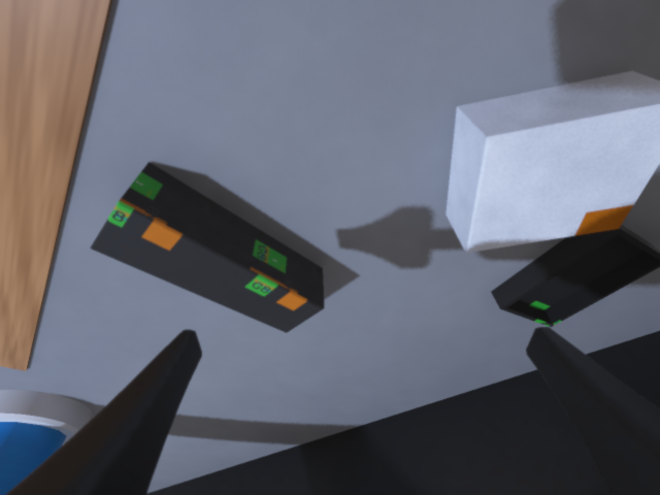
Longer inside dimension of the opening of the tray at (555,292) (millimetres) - 68 mm
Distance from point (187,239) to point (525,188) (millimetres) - 129 mm
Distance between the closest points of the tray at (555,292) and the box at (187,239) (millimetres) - 115 mm
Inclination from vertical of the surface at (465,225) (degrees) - 1°
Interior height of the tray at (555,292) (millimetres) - 11 mm
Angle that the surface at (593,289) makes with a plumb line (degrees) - 1°
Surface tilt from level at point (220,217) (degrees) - 90°
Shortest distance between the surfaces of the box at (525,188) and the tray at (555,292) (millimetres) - 25 mm
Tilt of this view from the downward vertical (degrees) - 44°
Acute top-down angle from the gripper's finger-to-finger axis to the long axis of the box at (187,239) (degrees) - 45°
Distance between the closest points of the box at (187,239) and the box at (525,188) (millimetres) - 73 mm
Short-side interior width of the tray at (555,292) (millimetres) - 46 mm
